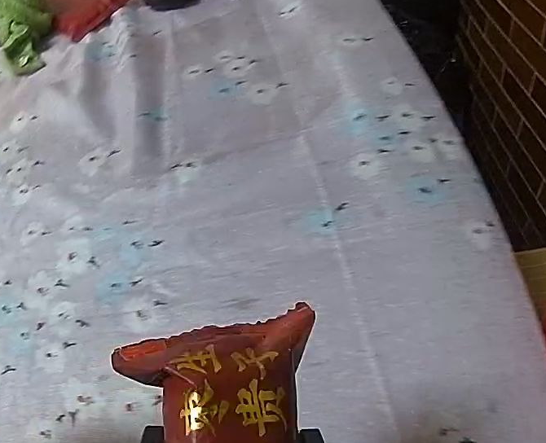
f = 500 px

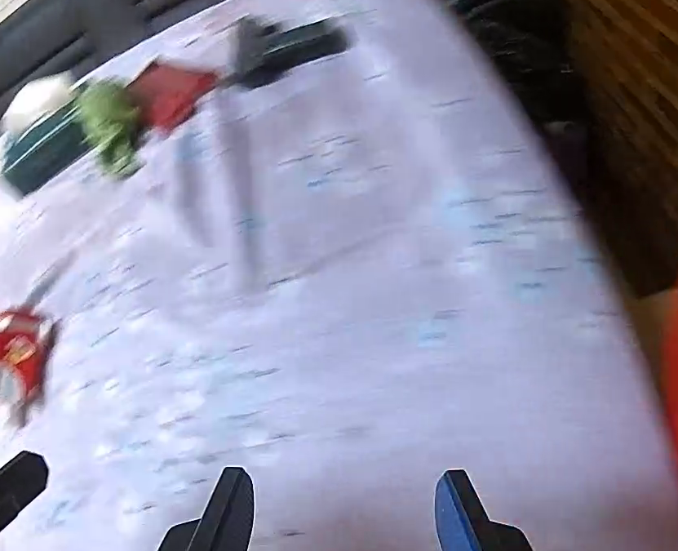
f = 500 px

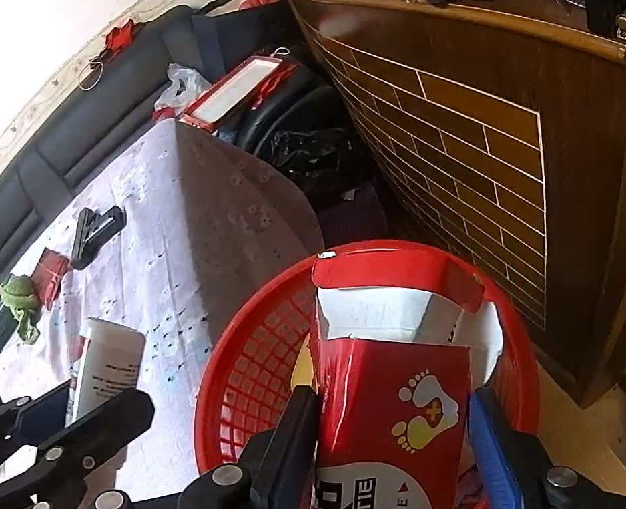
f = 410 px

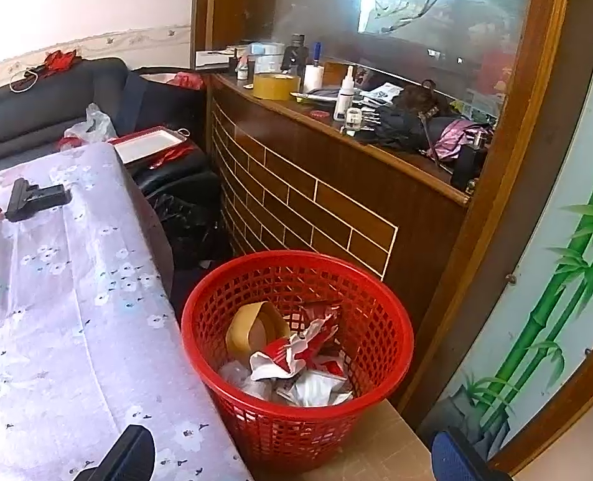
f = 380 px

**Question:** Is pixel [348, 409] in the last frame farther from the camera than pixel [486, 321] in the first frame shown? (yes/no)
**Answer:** Yes

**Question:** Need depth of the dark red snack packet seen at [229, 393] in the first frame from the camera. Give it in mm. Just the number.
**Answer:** 96

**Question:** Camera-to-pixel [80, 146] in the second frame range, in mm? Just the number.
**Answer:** 518

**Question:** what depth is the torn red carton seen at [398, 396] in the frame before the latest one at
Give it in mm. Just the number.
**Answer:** 89

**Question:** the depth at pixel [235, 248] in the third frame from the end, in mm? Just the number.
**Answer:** 342

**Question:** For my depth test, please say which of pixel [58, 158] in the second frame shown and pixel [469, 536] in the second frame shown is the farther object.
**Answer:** pixel [58, 158] in the second frame shown

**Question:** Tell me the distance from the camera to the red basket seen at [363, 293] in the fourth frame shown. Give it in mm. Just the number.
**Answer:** 399

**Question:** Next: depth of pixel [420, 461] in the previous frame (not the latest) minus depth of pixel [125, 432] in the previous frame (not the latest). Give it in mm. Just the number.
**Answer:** -45

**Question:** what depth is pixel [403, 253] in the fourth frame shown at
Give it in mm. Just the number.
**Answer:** 622

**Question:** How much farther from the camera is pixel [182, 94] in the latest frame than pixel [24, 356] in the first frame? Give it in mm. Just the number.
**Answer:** 1105

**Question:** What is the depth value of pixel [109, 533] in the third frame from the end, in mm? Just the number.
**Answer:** 255

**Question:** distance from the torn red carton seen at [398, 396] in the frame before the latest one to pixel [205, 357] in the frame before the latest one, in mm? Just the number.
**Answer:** 274

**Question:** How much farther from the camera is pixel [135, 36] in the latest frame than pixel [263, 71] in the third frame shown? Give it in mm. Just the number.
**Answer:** 407

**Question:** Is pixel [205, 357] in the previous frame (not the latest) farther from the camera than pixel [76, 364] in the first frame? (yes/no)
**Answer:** Yes

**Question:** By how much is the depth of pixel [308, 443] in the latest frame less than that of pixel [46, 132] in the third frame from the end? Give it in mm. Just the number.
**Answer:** 191

